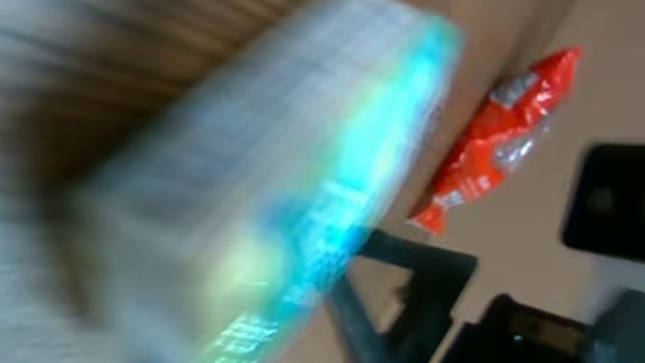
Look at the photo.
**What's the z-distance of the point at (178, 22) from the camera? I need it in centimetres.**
8.2 centimetres.

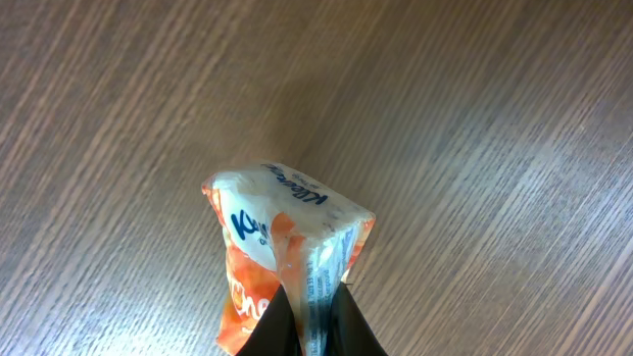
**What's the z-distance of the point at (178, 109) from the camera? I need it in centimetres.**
13.8 centimetres.

